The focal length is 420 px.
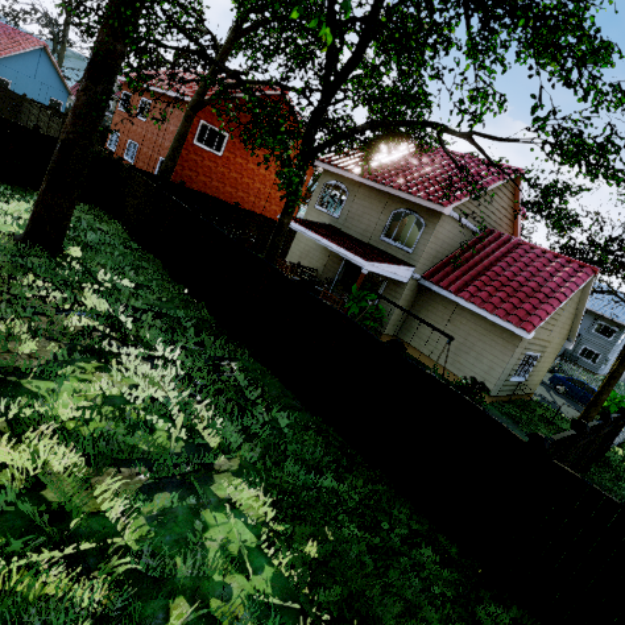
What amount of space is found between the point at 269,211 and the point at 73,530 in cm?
2867

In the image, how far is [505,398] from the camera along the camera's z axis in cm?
1793

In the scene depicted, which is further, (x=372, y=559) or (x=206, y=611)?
(x=372, y=559)

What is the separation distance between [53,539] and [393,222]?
1961cm

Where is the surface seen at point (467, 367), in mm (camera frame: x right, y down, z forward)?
(6417, 2257, 17009)

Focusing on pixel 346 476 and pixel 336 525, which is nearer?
pixel 336 525

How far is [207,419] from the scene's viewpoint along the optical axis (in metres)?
7.71

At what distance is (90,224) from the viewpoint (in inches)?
657

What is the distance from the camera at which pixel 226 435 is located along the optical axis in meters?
7.42

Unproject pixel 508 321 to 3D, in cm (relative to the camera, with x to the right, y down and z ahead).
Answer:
(755, 33, 1581)

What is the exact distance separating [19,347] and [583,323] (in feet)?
167

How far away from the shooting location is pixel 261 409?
8862 millimetres

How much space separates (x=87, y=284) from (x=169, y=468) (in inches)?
274

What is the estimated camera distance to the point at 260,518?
6012mm

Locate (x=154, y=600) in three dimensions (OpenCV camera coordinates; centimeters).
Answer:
(-162, 299, 439)

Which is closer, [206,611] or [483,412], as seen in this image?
[206,611]

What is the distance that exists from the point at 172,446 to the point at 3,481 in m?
2.23

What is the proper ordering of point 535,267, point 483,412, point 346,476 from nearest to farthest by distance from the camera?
1. point 483,412
2. point 346,476
3. point 535,267

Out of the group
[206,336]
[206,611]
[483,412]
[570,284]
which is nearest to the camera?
[206,611]

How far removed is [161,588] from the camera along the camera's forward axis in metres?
4.42

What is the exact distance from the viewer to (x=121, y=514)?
522 cm

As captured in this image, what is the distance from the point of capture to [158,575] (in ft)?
15.3

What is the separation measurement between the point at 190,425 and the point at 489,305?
1292cm
